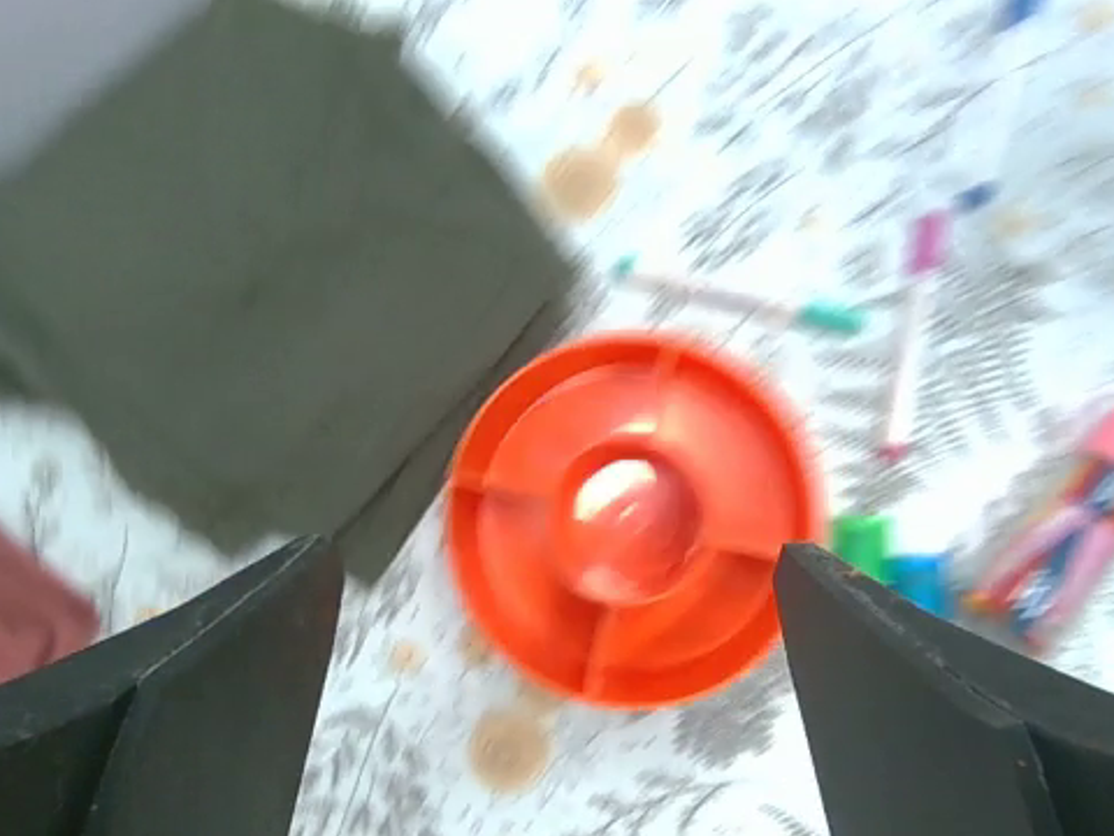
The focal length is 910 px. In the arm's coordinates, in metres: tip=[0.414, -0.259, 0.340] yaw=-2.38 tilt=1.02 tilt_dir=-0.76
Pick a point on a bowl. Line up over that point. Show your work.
Bowl: pixel (630, 516)
Spot straight below the gripper: (600, 572)
Error right in the image ≈ 0.012 m
Error up in the image ≈ 0.023 m
Image right, in the arm's axes = (cos(yaw), sin(yaw)) = (cos(-2.38), sin(-2.38)) = (-0.724, -0.690)
Image up, in the arm's axes = (-sin(yaw), cos(yaw)) = (0.690, -0.724)
Move = error right × image right + error up × image up = 0.012 × (-0.724, -0.690) + 0.023 × (0.690, -0.724) = (0.007, -0.025) m
New position = tip + move = (0.414, -0.259) + (0.007, -0.025) = (0.421, -0.284) m
Distance to move = √(0.007² + (-0.025)²) = 0.026 m
Lined up already (within 0.02 m)? 0.026 ≥ 0.02, so no
